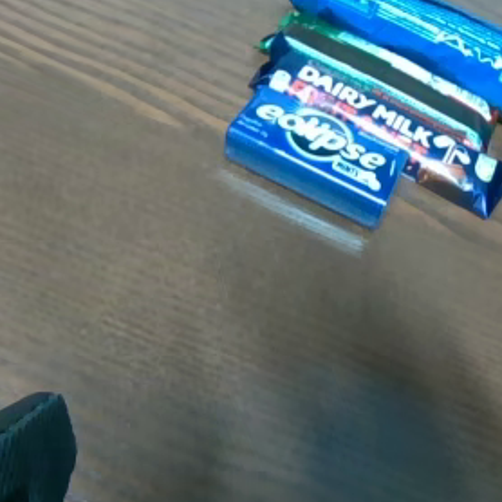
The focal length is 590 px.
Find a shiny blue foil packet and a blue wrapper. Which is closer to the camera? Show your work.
Shiny blue foil packet: pixel (463, 47), depth ≈ 31.6 cm
Blue wrapper: pixel (298, 145), depth ≈ 26.2 cm
Depths: 26.2 < 31.6
Closer: blue wrapper
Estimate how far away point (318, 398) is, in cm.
21.8
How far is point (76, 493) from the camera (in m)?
0.179
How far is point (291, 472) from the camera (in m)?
0.200
